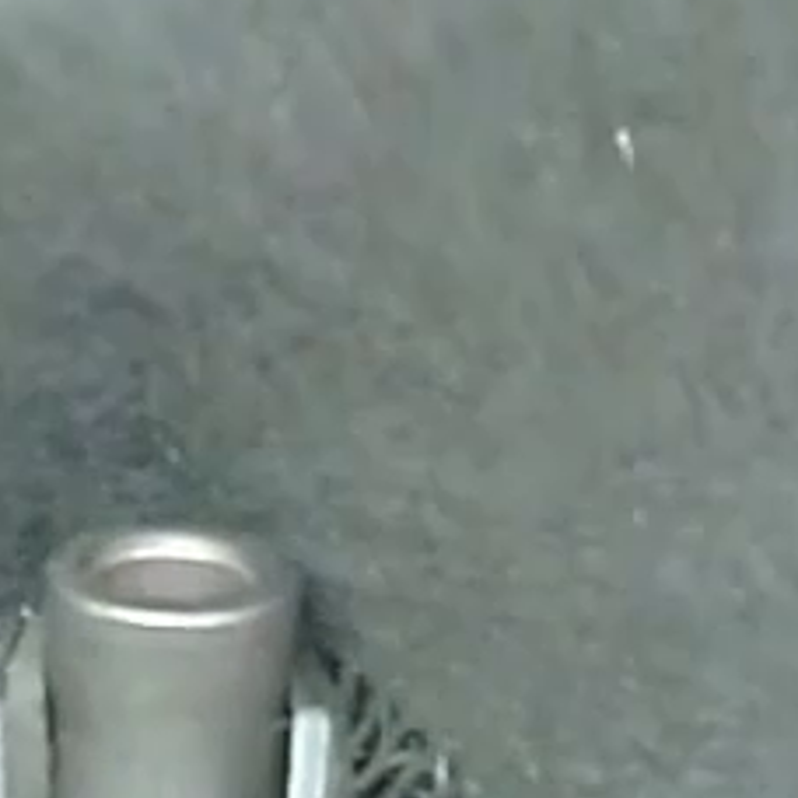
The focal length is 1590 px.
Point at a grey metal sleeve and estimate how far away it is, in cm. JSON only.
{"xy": [166, 621], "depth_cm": 11.7}
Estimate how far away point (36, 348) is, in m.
0.140
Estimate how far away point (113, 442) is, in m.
0.142
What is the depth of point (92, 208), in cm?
13.4
